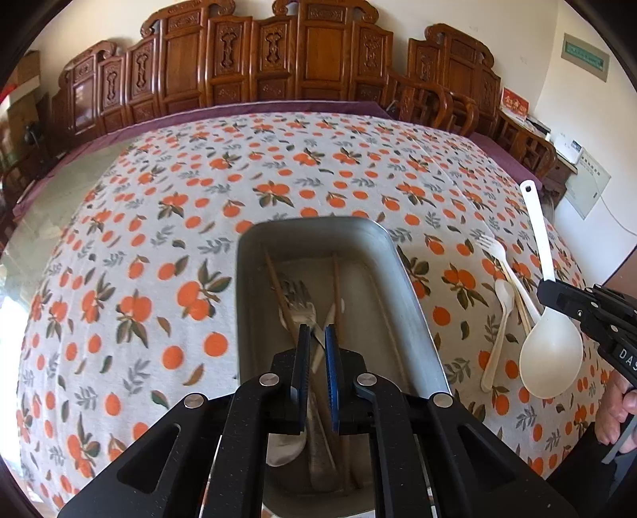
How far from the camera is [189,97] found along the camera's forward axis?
859 mm

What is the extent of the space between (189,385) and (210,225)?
0.176 meters

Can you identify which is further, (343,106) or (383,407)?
(343,106)

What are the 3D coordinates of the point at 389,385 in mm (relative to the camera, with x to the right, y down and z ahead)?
(25, 39, 75)

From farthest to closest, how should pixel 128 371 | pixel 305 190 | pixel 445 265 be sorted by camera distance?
pixel 305 190, pixel 445 265, pixel 128 371

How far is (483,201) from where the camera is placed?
1.185ft

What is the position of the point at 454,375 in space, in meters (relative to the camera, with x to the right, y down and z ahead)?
(0.120, 0.092, 0.178)

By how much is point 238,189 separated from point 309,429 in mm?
290

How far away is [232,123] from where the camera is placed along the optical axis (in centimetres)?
46.3

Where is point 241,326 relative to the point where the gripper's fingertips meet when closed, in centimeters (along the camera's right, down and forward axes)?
(-4.8, 0.0, 1.6)

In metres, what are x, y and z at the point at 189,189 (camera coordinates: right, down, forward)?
(-0.182, -0.115, 0.300)

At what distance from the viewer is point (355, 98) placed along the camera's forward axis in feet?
3.280

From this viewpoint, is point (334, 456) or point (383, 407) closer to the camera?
point (383, 407)

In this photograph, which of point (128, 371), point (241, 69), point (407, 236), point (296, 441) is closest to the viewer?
point (296, 441)

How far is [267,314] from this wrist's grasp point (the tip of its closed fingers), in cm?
8.2

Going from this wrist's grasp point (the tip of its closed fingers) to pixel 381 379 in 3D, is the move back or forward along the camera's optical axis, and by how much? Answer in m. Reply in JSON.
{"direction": "back", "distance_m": 0.052}

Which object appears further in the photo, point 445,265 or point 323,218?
point 445,265

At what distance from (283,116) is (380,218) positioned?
0.403m

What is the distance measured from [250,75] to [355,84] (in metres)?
0.515

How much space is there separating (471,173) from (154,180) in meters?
0.616

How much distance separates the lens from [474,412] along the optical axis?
155mm

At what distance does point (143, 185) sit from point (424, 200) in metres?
0.444

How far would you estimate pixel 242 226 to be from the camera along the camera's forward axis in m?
0.261

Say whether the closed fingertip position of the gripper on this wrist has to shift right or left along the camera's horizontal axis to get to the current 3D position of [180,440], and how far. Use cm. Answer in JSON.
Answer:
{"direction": "left", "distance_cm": 3.8}

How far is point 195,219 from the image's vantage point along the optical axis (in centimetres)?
26.4

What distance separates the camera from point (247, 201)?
0.289m

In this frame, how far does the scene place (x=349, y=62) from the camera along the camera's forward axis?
2.841 feet
